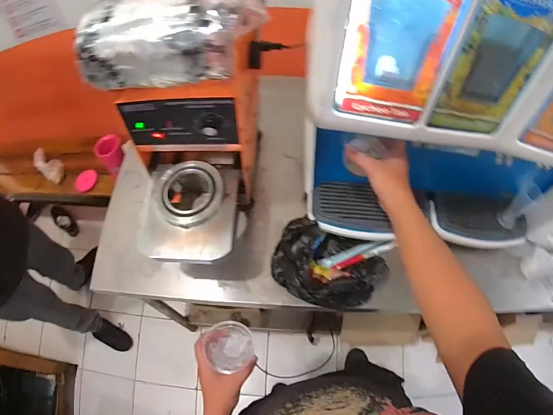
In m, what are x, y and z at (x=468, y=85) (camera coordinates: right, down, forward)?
(0.224, -0.155, 0.364)

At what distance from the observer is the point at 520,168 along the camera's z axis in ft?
1.910

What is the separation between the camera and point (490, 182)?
0.628 meters

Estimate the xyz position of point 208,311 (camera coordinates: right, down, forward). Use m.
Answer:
(-0.281, 0.412, 1.374)

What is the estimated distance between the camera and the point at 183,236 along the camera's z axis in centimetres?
62.8

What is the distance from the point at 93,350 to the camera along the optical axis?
4.737 ft

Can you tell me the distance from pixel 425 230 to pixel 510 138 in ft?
0.637

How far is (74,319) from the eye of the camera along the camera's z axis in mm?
1241

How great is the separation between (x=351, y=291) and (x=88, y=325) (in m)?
1.214

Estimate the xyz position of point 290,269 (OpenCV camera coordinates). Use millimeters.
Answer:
(28, 122, 694)

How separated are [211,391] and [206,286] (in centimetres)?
27.7

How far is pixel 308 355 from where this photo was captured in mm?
1429

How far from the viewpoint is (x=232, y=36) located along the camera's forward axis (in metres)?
0.384

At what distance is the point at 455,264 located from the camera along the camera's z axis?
421 millimetres

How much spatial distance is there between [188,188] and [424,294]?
54.4 centimetres

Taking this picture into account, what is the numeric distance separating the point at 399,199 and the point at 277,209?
0.405 m

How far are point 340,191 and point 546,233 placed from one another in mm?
567

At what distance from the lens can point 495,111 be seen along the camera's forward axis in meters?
0.389
